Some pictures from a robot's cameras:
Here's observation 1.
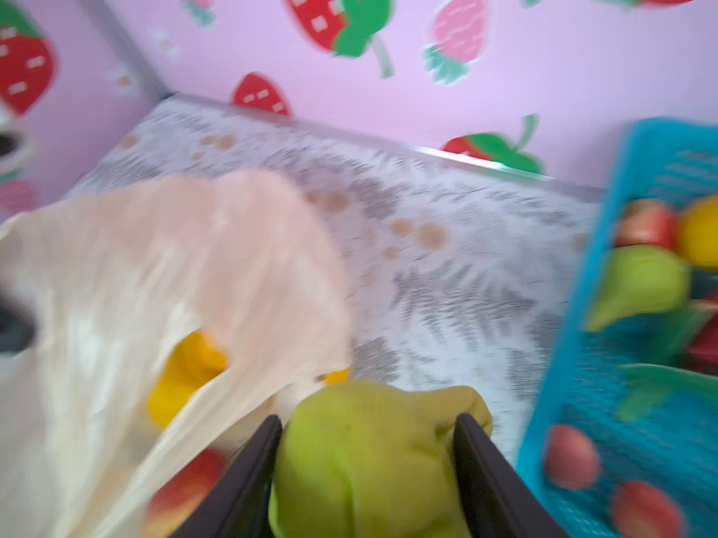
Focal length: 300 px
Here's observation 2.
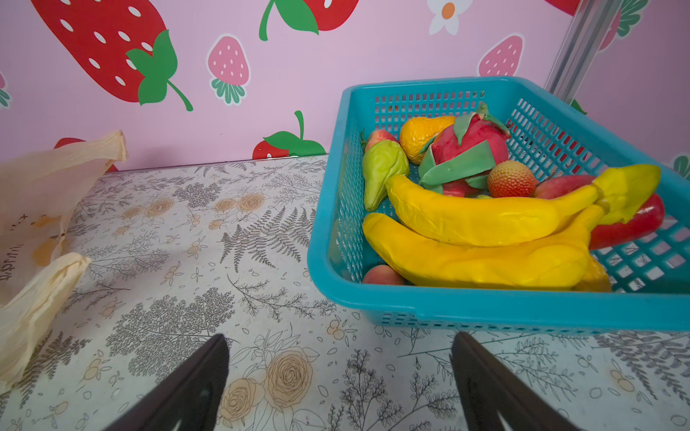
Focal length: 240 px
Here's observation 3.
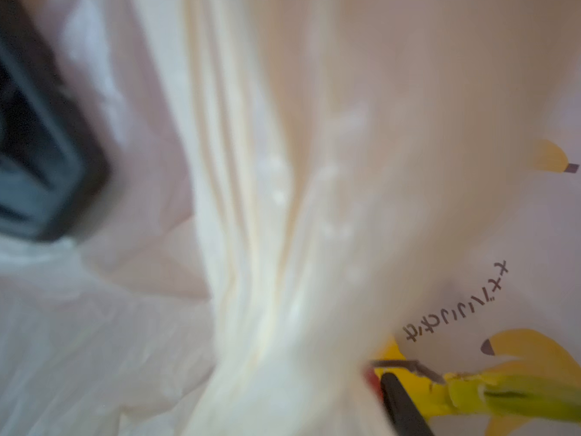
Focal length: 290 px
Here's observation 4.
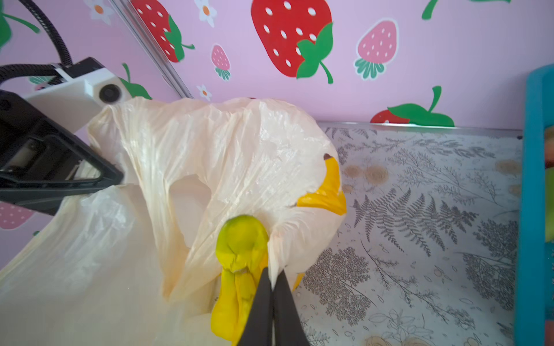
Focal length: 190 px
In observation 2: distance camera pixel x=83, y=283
28.6 cm.
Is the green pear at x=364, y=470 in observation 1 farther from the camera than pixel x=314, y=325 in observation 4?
Nope.
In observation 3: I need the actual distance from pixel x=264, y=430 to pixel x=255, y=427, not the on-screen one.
8.3 cm.
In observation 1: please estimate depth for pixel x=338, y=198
43.9 cm.
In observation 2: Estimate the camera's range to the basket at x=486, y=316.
11.9 cm.
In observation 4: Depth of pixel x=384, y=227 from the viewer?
29.8 cm.
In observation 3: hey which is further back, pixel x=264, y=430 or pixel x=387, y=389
Pixel x=264, y=430.
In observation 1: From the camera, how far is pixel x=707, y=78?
25.7 cm.
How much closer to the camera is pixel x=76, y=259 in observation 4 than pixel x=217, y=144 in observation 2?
31.5 cm.
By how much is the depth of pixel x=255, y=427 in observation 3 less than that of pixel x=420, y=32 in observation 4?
22.8 cm.
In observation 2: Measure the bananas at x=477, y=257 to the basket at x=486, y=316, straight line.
5.2 cm.
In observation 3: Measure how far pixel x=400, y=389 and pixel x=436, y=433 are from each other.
13.1 cm.
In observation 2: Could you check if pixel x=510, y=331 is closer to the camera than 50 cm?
Yep.
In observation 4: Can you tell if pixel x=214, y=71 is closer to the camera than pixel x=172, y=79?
Yep.
